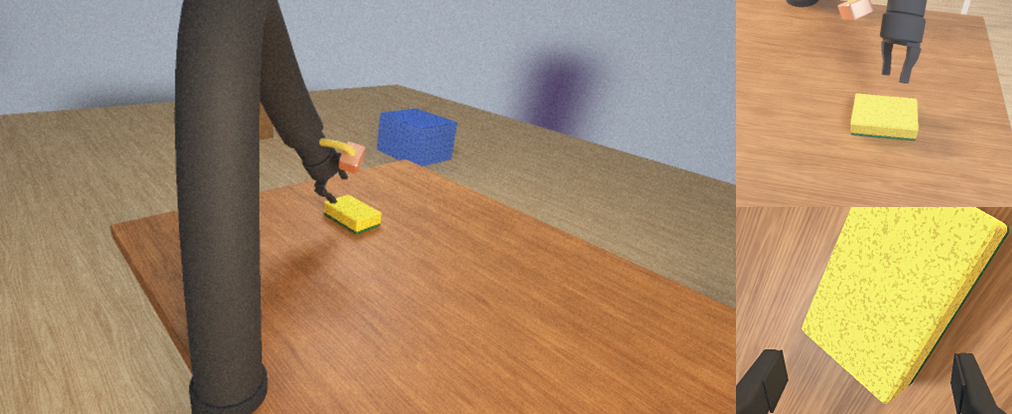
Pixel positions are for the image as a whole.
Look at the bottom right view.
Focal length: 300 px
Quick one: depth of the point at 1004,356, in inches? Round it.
6
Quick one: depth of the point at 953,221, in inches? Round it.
5
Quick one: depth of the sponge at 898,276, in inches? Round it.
6
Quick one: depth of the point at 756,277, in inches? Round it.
10
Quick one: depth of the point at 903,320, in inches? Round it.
6
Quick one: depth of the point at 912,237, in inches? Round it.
6
